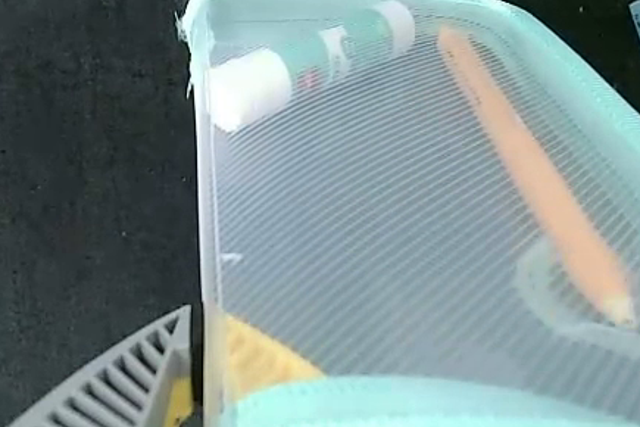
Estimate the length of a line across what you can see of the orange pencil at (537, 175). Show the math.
Real size ≈ 1.3 cm
Opposite edges: (517, 188), (553, 166)
Size in pixels = √((553 − 517)² + (188 − 166)²) = 42 px
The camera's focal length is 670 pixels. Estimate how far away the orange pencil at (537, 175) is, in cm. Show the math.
Depth = focal length × real size / size in pixels = 670 × 1.3 / 42 = 20.7 cm
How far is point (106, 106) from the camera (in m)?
0.273
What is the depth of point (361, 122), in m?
0.239
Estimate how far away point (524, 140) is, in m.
0.218
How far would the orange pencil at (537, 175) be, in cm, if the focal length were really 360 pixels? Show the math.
Depth = focal length × real size / size in pixels = 360 × 1.3 / 42 = 11.1 cm
